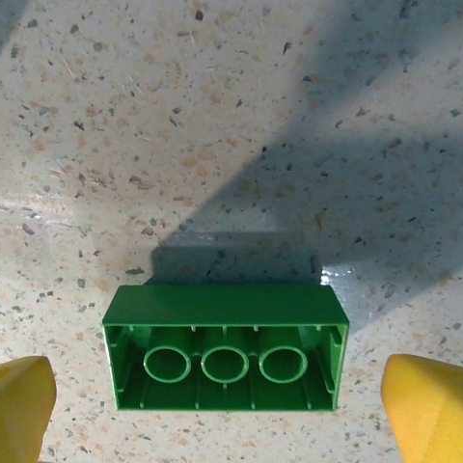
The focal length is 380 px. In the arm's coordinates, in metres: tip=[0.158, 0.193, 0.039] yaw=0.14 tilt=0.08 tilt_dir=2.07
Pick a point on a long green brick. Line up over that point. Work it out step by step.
Long green brick: at (227, 319)
Where the gripper would land: (218, 348)
Gap right in the picture ≈ 0.002 m
Gap up in the picture ≈ 0.009 m
Picture right, in the arm's axes = (cos(yaw), sin(yaw)) = (cos(0.14), sin(0.14)) = (0.990, 0.140)
Picture up, in the arm's axes = (-sin(yaw), cos(yaw)) = (-0.140, 0.990)
Move = gap right * picture right + gap up * picture up = 0.002 * (0.990, 0.140) + 0.009 * (-0.140, 0.990) = (0.001, 0.009) m
Target = tip + move = (0.158, 0.193) + (0.001, 0.009) = (0.159, 0.202) m
Length of the move = sqrt(0.001^2 + 0.009^2) = 0.009 m
Lined up already (within 0.02 m)? 0.009 < 0.02, so yes
